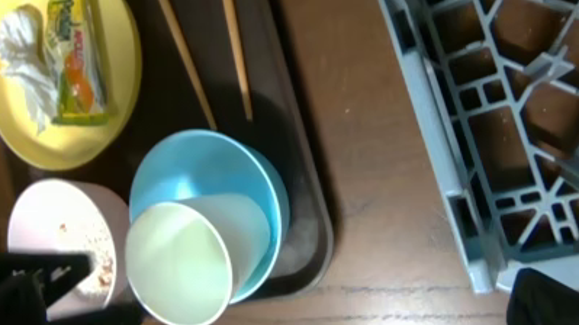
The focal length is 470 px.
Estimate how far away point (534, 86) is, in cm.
26.6
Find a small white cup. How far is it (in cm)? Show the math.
Pixel: (199, 238)
Edge pixels: (142, 213), (240, 286)
Span in pixels = sqrt((240 - 142)^2 + (286 - 213)^2) = 122 px
Physical span: about 7.2 cm
Depth = focal length * physical span / span in pixels = 470 * 7.2 / 122 = 27.7 cm
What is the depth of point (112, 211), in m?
0.382
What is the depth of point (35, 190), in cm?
38.7
